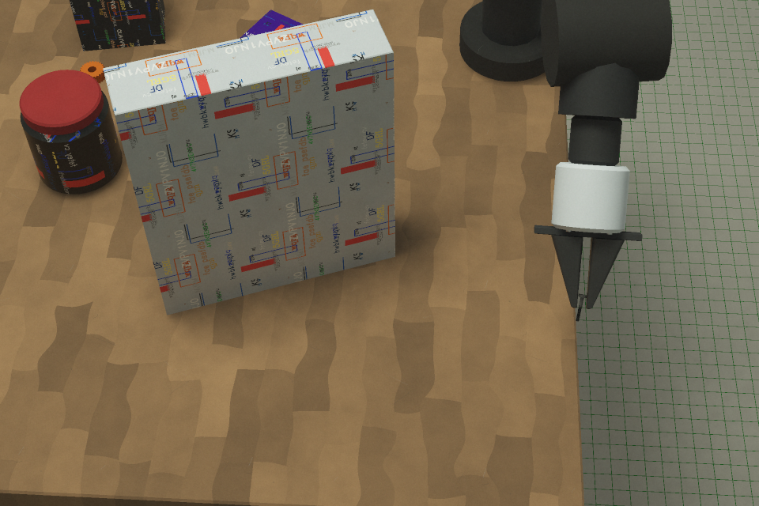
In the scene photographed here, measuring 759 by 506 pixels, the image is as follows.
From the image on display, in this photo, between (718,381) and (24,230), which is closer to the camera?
(24,230)

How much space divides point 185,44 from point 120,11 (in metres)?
0.084

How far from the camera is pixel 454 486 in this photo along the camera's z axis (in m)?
1.046

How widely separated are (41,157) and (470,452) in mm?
520

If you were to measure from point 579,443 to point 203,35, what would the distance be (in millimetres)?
658

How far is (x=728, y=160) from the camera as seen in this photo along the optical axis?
241.1 centimetres

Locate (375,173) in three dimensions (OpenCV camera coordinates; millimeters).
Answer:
(-4, -72, 1098)

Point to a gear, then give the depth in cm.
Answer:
[94, 70], 136.8 cm

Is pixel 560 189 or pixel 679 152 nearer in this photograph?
pixel 560 189

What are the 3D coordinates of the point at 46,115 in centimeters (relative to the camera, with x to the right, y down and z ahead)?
(-32.5, -13.4, 118.7)

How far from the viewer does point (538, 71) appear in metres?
1.347

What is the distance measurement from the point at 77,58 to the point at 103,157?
20.8cm

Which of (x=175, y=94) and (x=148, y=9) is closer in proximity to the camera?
(x=175, y=94)

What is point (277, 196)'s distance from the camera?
42.57 inches

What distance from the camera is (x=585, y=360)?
212.5 centimetres

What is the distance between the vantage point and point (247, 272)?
1150 mm

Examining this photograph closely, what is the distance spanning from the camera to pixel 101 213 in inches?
48.94

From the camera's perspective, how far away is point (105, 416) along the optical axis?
43.09 inches
